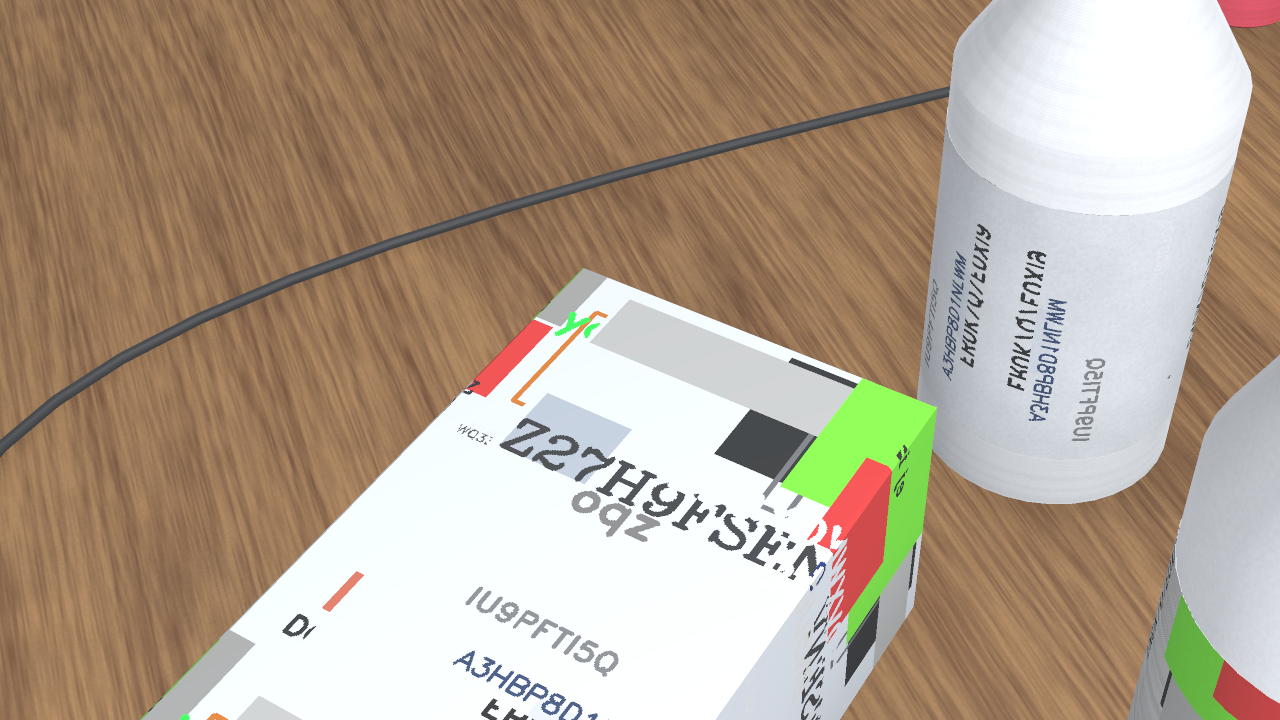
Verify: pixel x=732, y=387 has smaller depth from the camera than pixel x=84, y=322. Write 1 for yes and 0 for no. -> 1
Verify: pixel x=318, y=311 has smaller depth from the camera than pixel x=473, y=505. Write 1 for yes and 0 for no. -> 0
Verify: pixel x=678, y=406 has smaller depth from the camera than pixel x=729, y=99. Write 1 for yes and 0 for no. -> 1
